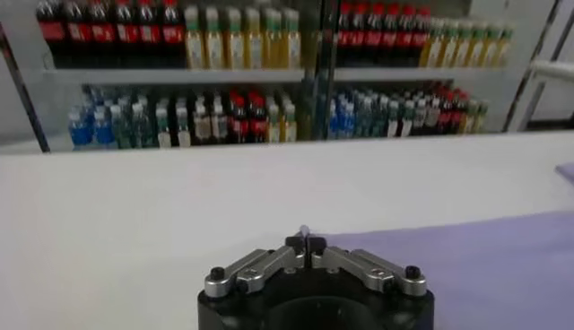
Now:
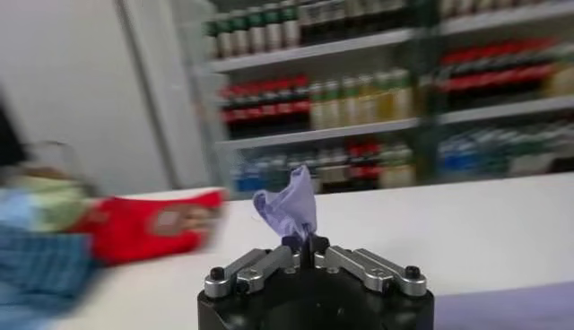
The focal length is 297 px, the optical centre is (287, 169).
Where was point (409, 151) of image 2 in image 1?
[294, 108]
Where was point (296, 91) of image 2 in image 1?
[164, 12]
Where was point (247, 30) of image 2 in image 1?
out of view
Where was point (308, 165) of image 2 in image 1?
[181, 115]
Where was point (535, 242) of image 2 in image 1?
[472, 222]
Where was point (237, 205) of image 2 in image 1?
[14, 165]
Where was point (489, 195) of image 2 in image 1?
[404, 158]
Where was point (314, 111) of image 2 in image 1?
[187, 44]
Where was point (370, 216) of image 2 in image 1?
[255, 186]
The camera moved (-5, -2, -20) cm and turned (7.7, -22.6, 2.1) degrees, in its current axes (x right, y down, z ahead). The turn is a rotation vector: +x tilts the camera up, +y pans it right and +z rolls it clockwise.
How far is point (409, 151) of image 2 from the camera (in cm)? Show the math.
In image 1: (294, 108)
Lens distortion: small
Corrected for the turn = (294, 108) rotated by (-7.7, 22.6, -2.1) degrees = (416, 143)
Disparity in y = 143 - 151 = -8 px, too small to triangulate
Depth ~ 134.2 cm
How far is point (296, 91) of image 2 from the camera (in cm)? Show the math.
In image 1: (164, 12)
Lens distortion: small
Corrected for the turn = (164, 12) rotated by (-7.7, 22.6, -2.1) degrees = (287, 72)
Disparity in y = 72 - 91 = -19 px
Pixels from centre = 72 - 169 = -97 px
Depth = (focal length * move down - pixels from centre * move ahead) / disparity = (297 * (-2) - (-97) * (-20)) / (-19) = (-594 - 1940) / (-19) = -2534 / (-19) = 133.4 cm
